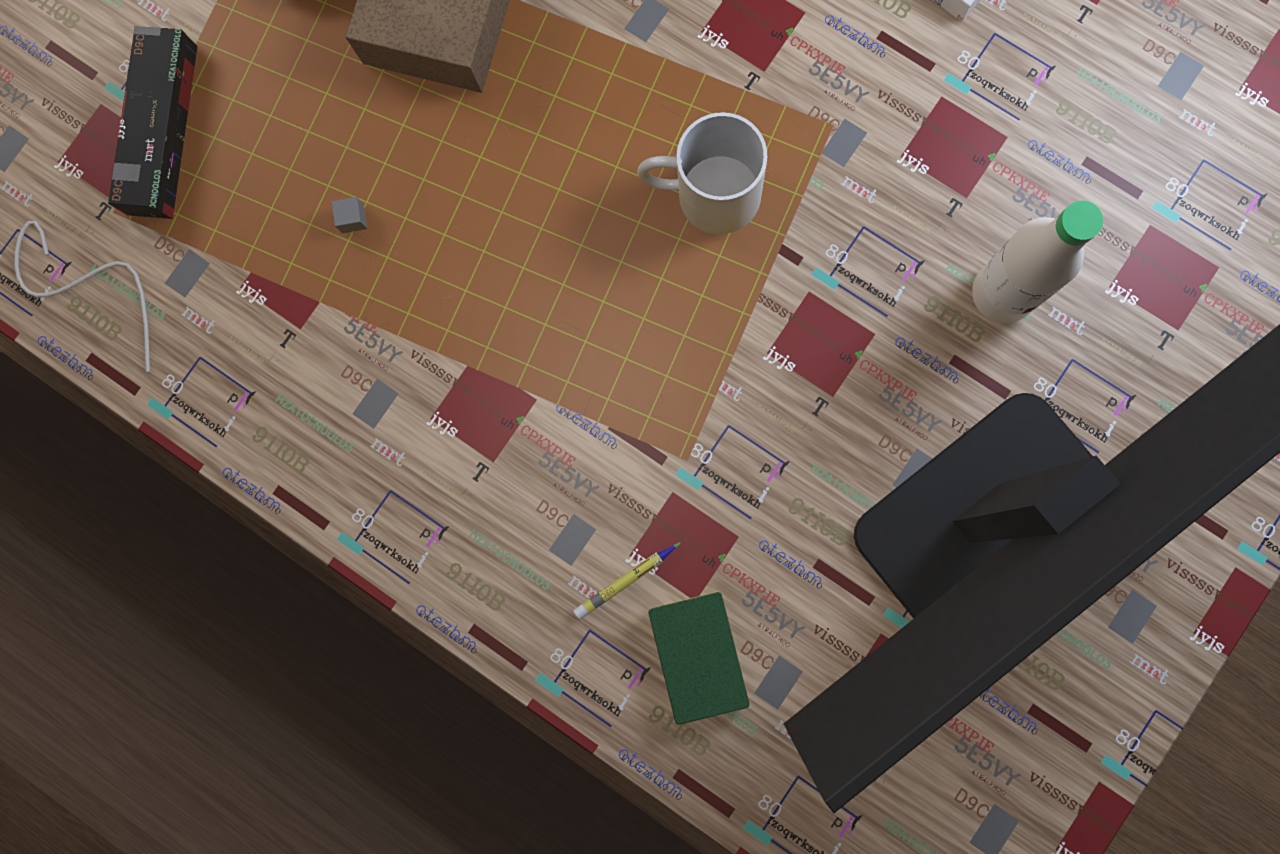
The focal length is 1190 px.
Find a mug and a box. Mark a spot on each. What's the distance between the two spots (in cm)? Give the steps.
Mug: pixel (715, 170), depth ≈ 113.9 cm
Box: pixel (153, 122), depth ≈ 113.8 cm
Offset across the image ≈ 53.7 cm
Depth offset = 113.9 - 113.8 = 0.1 cm
Total distance = sqrt(offset across the image^2 + depth offset^2) = sqrt(53.7^2 + 0.1^2) = 53.7 cm
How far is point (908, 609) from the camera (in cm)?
107.7
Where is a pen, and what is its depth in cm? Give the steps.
Pixel: (622, 582)
Opposite edges: (575, 615), (679, 543)
Span in pixels = sqrt((679 - 575)^2 + (615 - 543)^2) = 126 px
Real span ≈ 11.6 cm
Distance = focal length * real span / span in pixels = 1190 * 11.6 / 126 = 109.6 cm
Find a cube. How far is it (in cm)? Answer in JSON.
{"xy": [349, 215], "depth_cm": 113.1}
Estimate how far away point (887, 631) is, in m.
1.084
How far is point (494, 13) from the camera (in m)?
1.135
